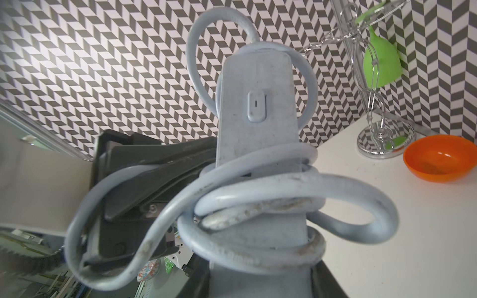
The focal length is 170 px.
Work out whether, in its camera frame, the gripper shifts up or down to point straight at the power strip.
up
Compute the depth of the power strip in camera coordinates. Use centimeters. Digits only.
8.2
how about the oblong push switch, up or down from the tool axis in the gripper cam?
up
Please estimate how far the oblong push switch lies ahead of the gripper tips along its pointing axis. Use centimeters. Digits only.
2.4
